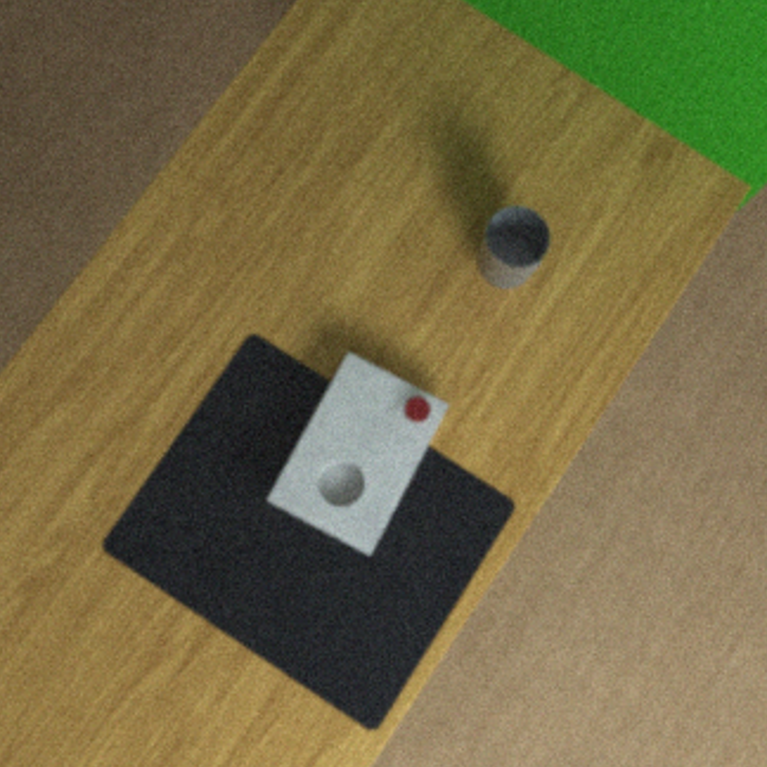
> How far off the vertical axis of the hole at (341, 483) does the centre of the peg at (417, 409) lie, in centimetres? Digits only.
11.9
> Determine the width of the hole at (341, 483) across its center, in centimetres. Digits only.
5.2
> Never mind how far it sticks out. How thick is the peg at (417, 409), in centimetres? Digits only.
2.9
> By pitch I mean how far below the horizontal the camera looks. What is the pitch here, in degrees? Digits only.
78
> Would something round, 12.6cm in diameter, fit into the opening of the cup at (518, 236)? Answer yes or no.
No
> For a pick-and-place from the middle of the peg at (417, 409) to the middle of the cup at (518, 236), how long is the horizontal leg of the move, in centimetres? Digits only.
22.0
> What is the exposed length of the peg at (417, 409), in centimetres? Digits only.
0.6
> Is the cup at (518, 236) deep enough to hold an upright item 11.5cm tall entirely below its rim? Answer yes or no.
No
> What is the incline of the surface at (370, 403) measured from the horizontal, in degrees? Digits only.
0
